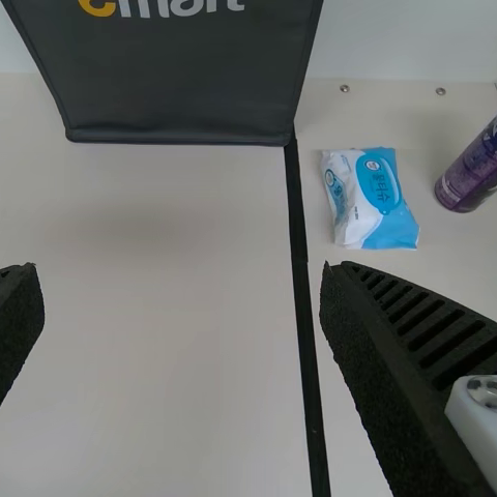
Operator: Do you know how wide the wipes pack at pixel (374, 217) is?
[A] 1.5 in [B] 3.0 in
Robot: B
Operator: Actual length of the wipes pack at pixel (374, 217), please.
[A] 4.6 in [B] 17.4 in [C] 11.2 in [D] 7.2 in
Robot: A
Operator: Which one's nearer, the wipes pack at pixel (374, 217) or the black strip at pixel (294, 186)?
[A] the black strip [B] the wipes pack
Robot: B
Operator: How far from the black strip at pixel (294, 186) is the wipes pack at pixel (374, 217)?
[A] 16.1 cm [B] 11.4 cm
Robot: B
